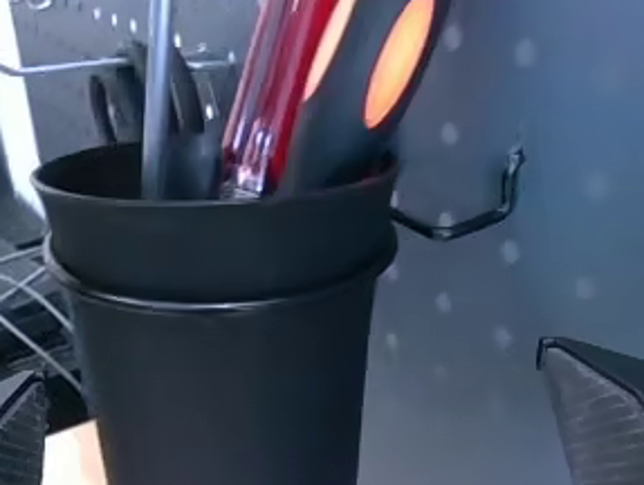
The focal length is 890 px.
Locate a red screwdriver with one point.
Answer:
(292, 21)

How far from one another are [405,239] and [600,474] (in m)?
0.167

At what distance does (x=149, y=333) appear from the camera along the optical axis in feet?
0.660

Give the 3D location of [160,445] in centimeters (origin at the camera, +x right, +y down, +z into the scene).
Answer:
(-4.1, 5.1, 21.6)

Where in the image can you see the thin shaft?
[155,21]

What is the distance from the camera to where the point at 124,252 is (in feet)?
0.637

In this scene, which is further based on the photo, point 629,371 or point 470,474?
point 470,474

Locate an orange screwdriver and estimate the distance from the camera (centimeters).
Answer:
(382, 21), 21.0 centimeters

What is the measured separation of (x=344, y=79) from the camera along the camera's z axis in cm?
21.2

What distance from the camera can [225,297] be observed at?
19.5cm

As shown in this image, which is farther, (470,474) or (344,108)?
(470,474)

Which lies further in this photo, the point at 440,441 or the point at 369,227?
the point at 440,441

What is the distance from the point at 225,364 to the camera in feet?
0.667

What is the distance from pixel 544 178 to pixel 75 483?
0.435 metres

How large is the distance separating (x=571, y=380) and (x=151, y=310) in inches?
4.07

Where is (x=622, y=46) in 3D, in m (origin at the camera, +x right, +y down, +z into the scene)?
(0.063, -0.041, 0.196)

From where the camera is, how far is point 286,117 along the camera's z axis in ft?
0.743

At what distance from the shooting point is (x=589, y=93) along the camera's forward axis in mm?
206

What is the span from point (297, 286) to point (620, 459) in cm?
10.2

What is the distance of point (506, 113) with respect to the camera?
0.750 ft
